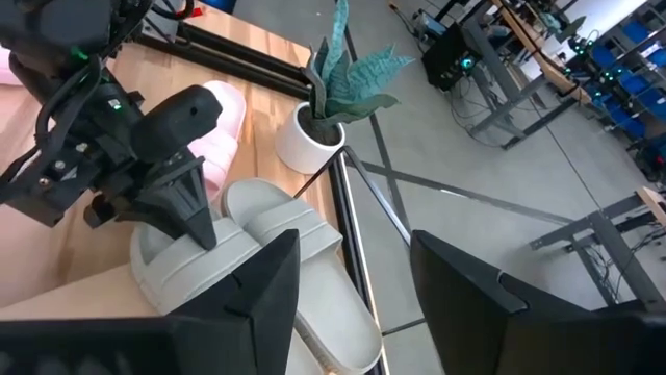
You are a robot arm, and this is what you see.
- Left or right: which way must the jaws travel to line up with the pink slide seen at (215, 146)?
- left
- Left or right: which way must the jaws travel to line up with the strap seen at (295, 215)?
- left
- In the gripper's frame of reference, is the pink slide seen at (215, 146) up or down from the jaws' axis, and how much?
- down 52 millimetres
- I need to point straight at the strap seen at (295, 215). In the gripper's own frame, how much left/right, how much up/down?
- left 53 millimetres, down 114 millimetres
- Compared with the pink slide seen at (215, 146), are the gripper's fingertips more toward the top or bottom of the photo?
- bottom
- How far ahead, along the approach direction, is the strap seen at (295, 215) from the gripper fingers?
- 259 millimetres
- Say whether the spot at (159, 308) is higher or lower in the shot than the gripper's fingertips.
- lower
